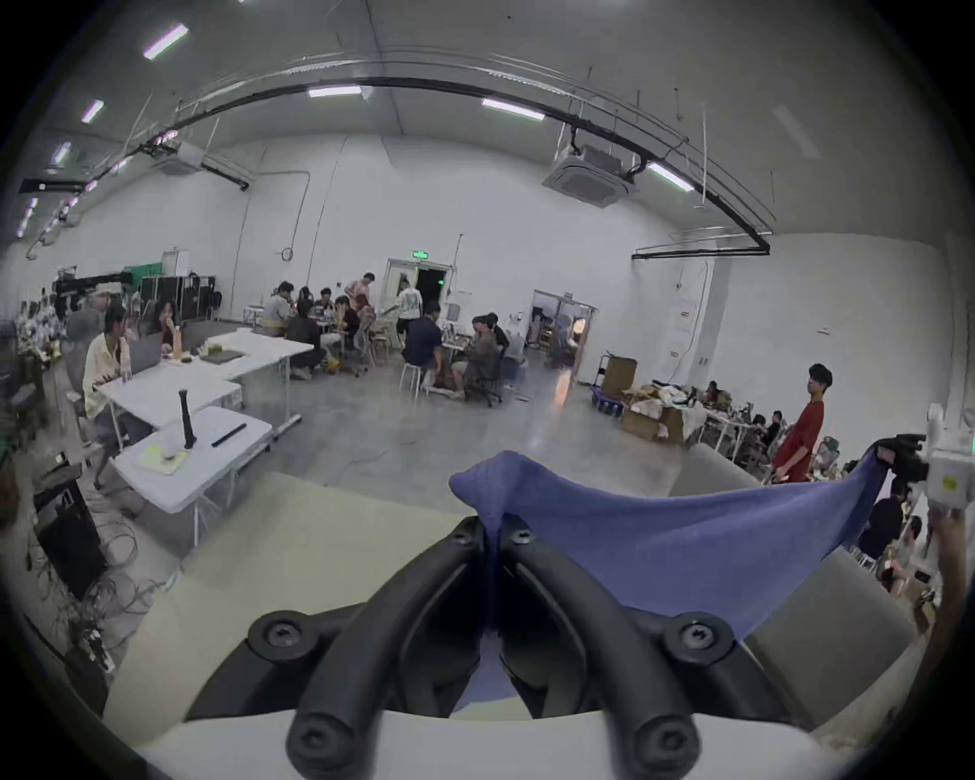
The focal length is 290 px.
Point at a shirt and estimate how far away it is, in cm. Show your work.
Location: (424, 337)
Edges: (419, 365), (427, 318)
Size in the image = √((427 − 419)² + (365 − 318)²) = 48 px
Actual size ≈ 61.1 cm
Depth = focal length × actual size / size in the image = 290 × 61.1 / 48 = 369.1 cm
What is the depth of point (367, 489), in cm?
183.7
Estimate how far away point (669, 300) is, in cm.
693.6
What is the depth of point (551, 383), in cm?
670.8
